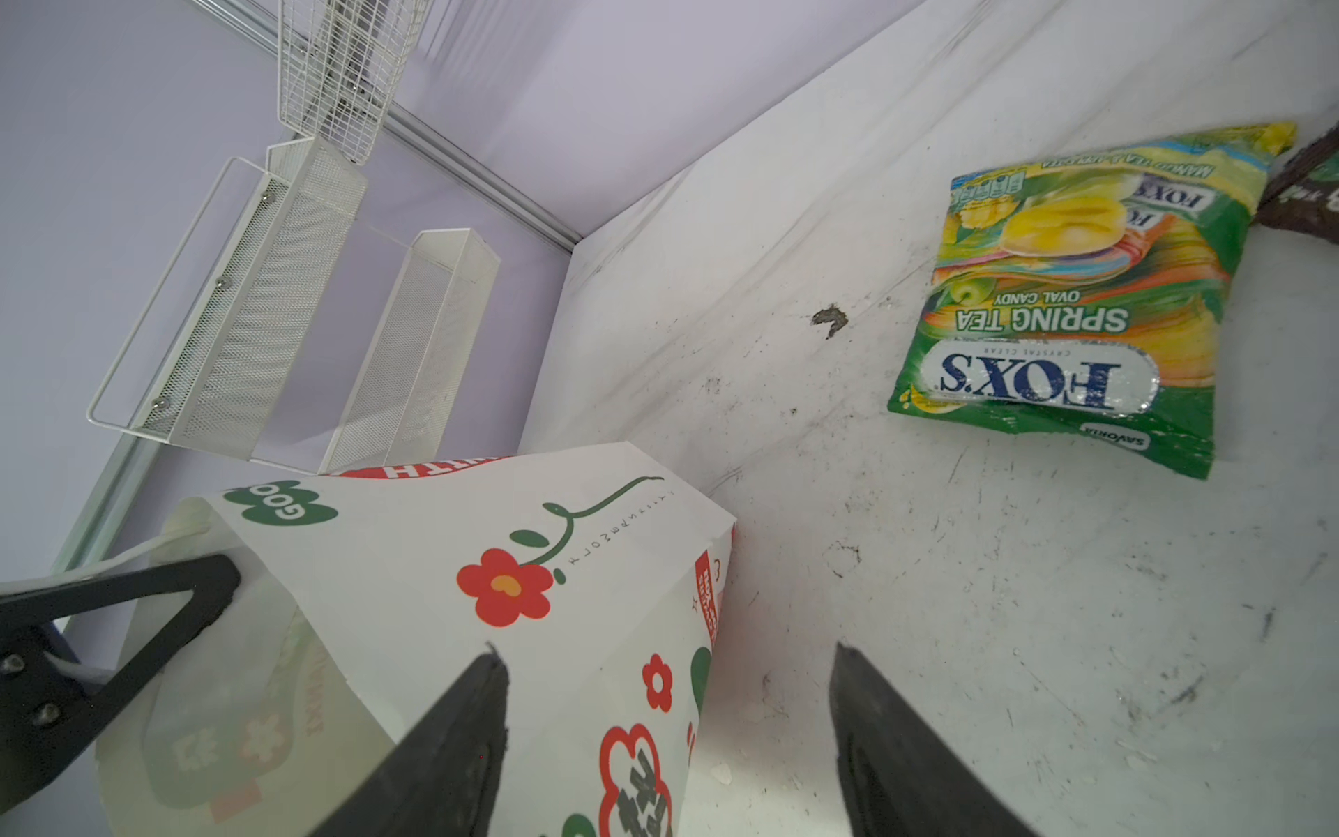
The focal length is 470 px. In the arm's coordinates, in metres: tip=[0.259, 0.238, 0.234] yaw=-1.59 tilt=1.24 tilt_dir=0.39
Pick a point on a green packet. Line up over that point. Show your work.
Green packet: pixel (1090, 251)
Going straight down, the gripper lands at: (1013, 702)
Offset right in the image ≈ 0.105 m
Offset up in the image ≈ 0.169 m
Image right, in the arm's axes = (cos(yaw), sin(yaw)) = (cos(-1.59), sin(-1.59)) = (-0.019, -1.000)
Image up, in the arm's axes = (-sin(yaw), cos(yaw)) = (1.000, -0.019)
Move = offset right × image right + offset up × image up = 0.105 × (-0.019, -1.000) + 0.169 × (1.000, -0.019) = (0.167, -0.108) m
New position = tip + move = (0.259, 0.238) + (0.167, -0.108) = (0.426, 0.130) m
Distance to move = √(0.167² + (-0.108)²) = 0.199 m
Lined up before moving (within 0.02 m)? 0.199 ≥ 0.02, so no
